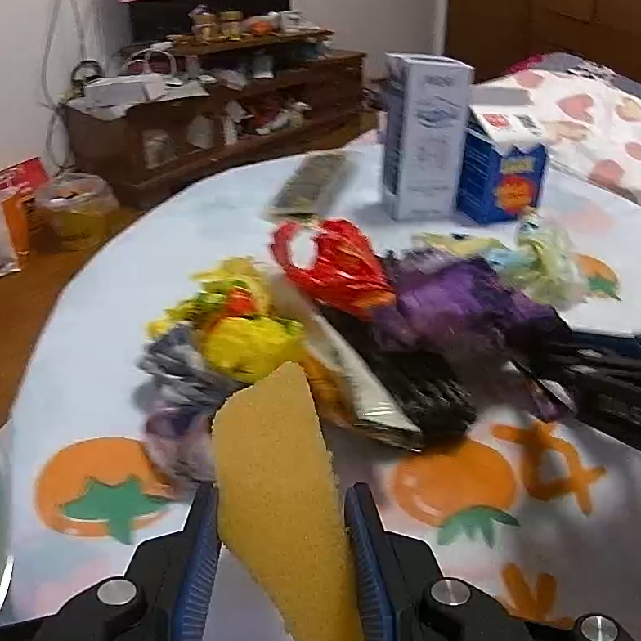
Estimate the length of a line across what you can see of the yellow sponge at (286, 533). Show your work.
True size ≈ 2.7 cm
Opposite edges: (227, 546), (341, 522)
Size in pixels = √((341 - 227)² + (546 - 522)²) = 116 px
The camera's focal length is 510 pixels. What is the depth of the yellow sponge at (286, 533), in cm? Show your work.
Depth = focal length · true size / size in pixels = 510 · 2.7 / 116 = 11.9 cm
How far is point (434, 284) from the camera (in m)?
0.200
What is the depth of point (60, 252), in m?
1.570
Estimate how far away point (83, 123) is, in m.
1.653
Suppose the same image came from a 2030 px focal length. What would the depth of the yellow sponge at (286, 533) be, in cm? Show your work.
Depth = focal length · true size / size in pixels = 2030 · 2.7 / 116 = 47.2 cm
